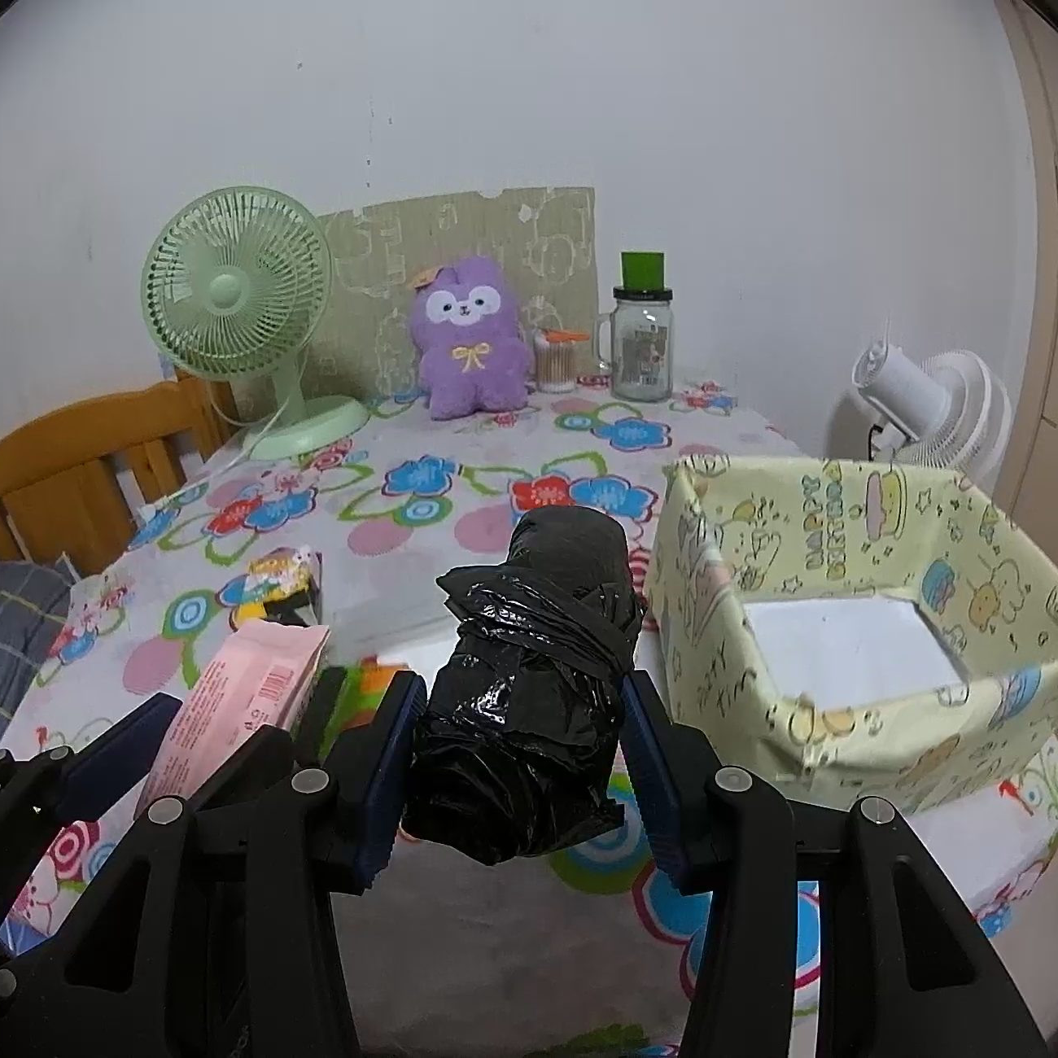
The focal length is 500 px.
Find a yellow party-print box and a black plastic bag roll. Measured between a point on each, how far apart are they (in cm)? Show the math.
Yellow party-print box: pixel (748, 531), depth: about 24.3 cm
Black plastic bag roll: pixel (517, 732), depth: about 9.4 cm
Offset in the image plane: about 12.9 cm
Depth offset = 24.3 - 9.4 = 14.9 cm
Straight-line distance = sqrt(offset in the image plane^2 + depth offset^2) = sqrt(12.9^2 + 14.9^2) = 19.7 cm
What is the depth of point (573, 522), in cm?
14.9
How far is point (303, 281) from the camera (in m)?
0.425
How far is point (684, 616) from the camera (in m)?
0.195
